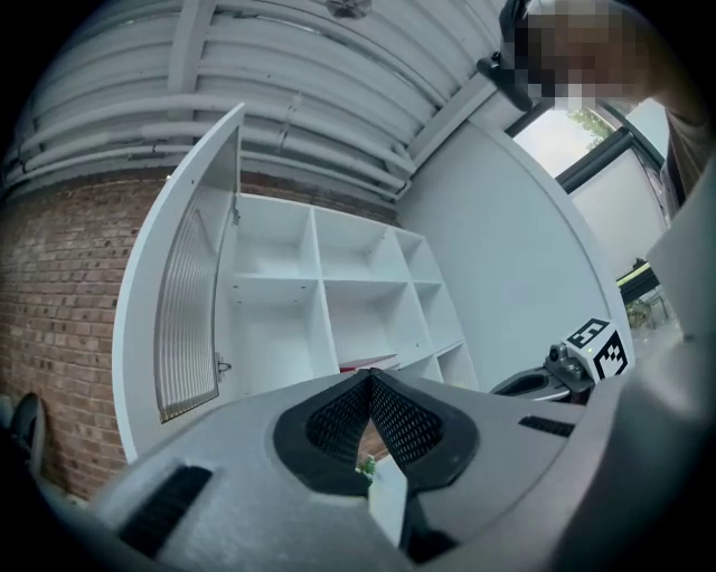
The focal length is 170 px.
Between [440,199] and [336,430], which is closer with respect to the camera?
[336,430]

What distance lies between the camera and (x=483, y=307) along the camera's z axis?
0.948m

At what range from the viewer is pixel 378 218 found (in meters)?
1.380

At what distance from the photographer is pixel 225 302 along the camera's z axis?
1.280ft

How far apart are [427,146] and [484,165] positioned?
50.4 cm

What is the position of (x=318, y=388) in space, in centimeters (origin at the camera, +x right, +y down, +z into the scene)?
(-2.4, 5.5, 8.2)

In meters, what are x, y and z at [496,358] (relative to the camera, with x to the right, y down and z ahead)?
(0.851, 0.461, 0.863)

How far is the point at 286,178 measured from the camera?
3.382 ft

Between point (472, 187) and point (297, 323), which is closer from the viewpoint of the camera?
point (297, 323)

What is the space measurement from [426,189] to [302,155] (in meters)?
1.006

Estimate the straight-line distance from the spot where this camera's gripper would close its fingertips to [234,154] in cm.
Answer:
53.5

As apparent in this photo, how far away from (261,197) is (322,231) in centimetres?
30.3

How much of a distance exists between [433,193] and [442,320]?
3.356ft

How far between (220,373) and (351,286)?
0.467 m

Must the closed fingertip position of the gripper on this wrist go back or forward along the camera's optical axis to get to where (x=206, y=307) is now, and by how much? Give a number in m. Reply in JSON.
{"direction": "forward", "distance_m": 0.131}

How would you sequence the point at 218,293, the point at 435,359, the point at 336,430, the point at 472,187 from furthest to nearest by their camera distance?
1. the point at 472,187
2. the point at 435,359
3. the point at 218,293
4. the point at 336,430

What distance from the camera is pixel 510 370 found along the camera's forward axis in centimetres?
77.5

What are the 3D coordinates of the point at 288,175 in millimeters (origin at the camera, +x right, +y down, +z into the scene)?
(-530, -791, 1036)

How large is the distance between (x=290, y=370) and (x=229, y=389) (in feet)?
0.782

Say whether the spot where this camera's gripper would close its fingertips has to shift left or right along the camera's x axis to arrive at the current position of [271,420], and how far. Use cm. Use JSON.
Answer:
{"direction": "left", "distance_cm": 4.4}

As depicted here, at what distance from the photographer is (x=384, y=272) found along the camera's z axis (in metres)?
0.852

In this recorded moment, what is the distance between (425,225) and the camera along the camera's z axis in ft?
4.310

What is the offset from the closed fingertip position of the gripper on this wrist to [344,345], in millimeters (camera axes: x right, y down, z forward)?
(-84, 203, 585)

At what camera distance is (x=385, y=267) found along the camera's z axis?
2.784 feet

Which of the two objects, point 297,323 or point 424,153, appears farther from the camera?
point 424,153

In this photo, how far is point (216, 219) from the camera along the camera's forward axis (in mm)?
278

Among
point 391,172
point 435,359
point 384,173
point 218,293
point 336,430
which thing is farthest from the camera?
point 391,172
